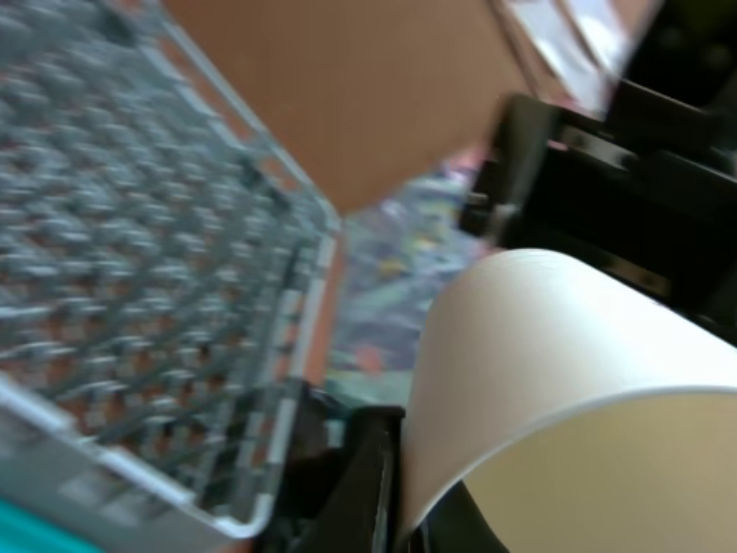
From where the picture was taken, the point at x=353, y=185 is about 87.4 cm away.
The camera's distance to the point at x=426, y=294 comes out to 99.8 cm.
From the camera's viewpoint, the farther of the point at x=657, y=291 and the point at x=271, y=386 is the point at x=271, y=386.
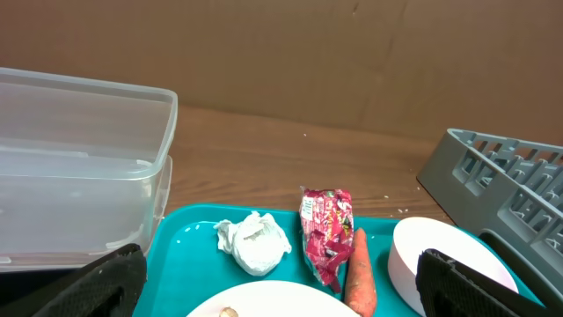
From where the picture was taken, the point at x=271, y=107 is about 62.7 cm away.
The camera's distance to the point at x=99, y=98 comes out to 34.1 cm.
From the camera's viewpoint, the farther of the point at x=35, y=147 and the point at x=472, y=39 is the point at x=472, y=39.
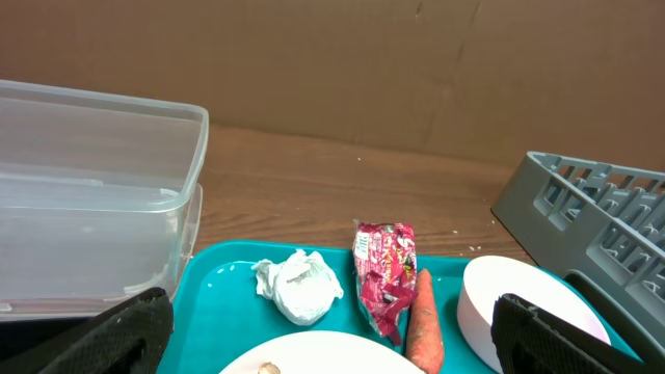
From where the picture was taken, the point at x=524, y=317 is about 8.1 cm away.
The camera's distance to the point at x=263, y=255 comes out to 33.1 cm.
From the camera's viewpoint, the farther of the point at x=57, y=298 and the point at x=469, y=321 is the point at x=469, y=321.
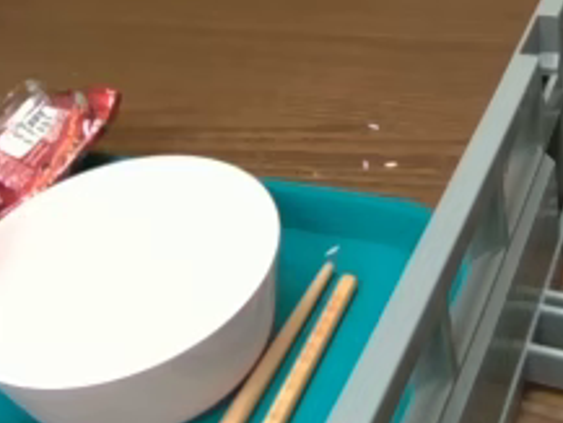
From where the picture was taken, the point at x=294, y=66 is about 51.1 cm away.
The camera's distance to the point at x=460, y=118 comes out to 43.2 cm.
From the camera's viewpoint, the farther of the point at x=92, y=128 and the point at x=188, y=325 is the point at x=92, y=128.
